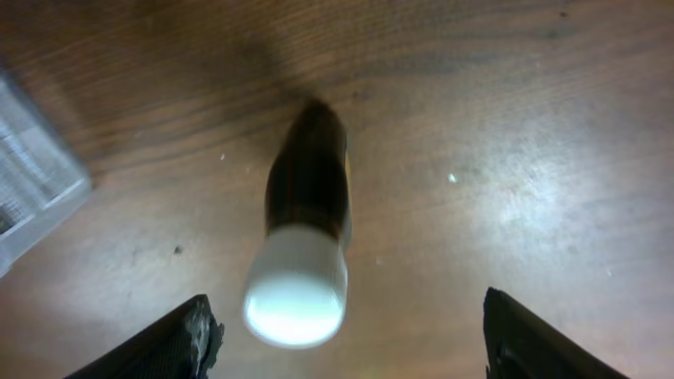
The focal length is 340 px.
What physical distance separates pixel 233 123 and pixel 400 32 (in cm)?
9.8

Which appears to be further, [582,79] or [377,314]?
[377,314]

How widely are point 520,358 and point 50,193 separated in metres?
0.214

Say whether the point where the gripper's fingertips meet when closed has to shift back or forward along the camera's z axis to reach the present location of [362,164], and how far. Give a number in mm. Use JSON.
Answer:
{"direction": "forward", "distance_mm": 100}

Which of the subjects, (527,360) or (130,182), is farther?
(130,182)

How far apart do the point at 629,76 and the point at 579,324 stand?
0.182 meters

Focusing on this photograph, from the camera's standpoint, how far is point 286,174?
13.0 cm

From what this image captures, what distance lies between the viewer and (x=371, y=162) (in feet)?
0.636

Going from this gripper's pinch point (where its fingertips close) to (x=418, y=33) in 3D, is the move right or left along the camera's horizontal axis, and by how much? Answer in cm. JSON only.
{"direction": "right", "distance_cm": 4.0}

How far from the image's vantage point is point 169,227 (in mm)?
222

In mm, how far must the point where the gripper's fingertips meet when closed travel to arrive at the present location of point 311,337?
11

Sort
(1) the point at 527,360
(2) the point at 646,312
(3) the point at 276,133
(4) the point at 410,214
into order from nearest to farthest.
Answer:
(1) the point at 527,360
(3) the point at 276,133
(4) the point at 410,214
(2) the point at 646,312

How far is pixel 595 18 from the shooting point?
154mm

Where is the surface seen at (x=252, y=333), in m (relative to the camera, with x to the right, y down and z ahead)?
(-0.065, 0.115, 0.270)

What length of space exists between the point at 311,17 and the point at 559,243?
7.92 inches

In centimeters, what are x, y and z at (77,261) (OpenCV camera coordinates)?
(-18.2, 5.2, 24.0)

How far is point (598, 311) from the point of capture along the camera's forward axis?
244 millimetres

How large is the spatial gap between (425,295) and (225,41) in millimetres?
204

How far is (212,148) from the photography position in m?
0.193

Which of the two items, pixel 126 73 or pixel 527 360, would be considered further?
pixel 126 73

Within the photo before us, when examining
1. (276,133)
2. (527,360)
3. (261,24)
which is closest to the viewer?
(527,360)

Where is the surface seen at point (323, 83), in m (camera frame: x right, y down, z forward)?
(-0.005, -0.053, 0.174)

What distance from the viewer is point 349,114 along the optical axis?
0.593 feet

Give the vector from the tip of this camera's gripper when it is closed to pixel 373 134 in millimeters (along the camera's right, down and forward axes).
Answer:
(22, -64, 91)

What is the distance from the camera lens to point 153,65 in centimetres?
17.2

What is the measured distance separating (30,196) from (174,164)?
2.62 inches

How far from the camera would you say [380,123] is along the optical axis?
0.183 meters
